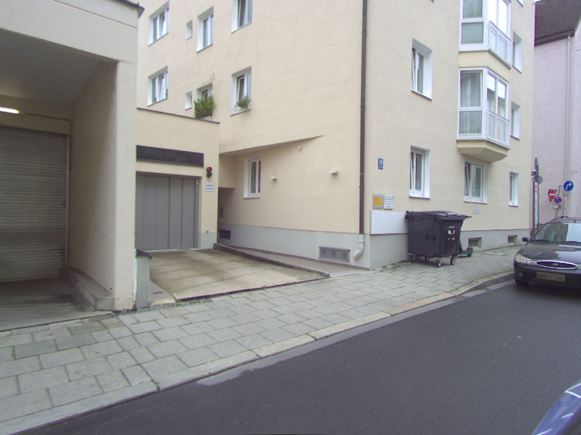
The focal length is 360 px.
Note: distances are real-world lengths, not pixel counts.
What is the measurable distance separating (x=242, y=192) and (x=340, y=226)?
199 inches

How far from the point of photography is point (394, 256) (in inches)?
363

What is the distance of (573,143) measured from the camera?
69.0 ft

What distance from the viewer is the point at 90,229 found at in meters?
6.40

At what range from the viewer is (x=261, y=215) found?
12054 mm

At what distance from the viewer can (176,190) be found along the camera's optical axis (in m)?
10.9

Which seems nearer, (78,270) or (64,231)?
(78,270)

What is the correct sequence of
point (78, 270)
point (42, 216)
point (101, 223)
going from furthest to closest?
point (101, 223) > point (42, 216) > point (78, 270)

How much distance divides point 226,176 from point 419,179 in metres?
6.72

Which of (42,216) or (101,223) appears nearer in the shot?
(42,216)

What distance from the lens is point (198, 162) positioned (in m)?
11.0

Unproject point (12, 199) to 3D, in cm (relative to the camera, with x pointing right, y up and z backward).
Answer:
(-607, 39, -780)

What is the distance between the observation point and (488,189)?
43.6 ft

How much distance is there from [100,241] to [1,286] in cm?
292

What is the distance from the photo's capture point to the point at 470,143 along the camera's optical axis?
11.5m

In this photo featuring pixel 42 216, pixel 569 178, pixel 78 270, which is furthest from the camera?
pixel 569 178

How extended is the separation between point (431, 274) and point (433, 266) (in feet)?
3.30

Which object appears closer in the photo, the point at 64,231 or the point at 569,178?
the point at 64,231

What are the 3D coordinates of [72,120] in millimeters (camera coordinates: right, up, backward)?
(-5072, 2183, -8316)

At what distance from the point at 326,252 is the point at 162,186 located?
5257 millimetres

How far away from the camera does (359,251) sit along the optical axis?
8.71m

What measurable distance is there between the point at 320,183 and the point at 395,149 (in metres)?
2.09

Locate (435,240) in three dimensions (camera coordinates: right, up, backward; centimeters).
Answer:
(359, -54, -894)
